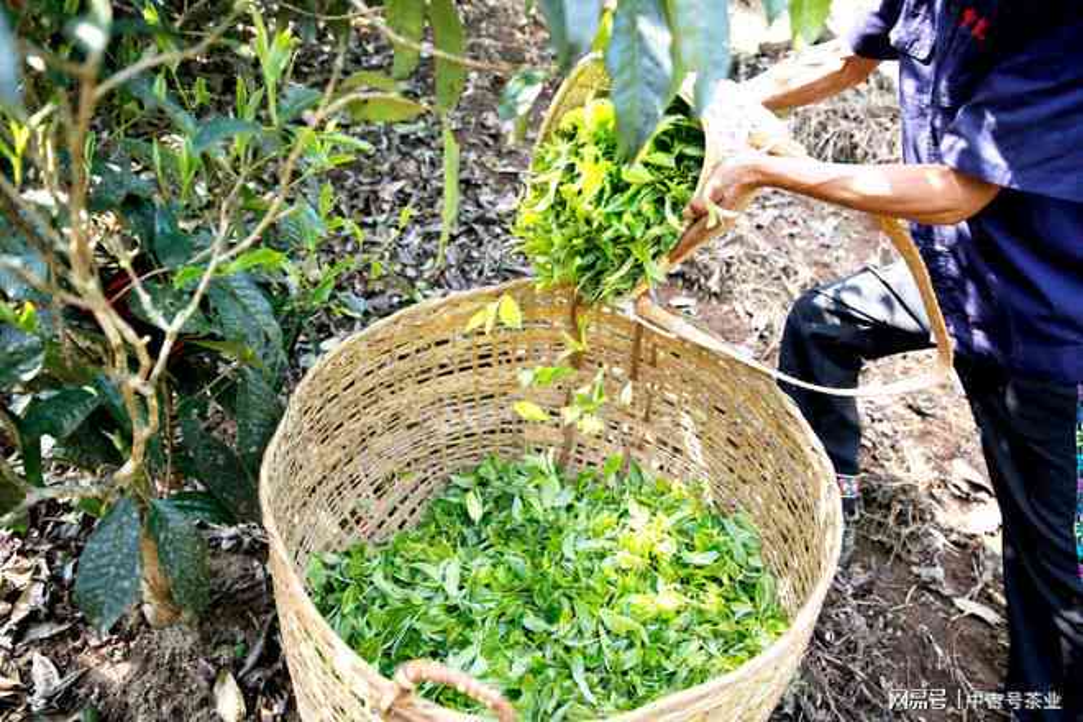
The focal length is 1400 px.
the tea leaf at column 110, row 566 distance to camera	4 feet
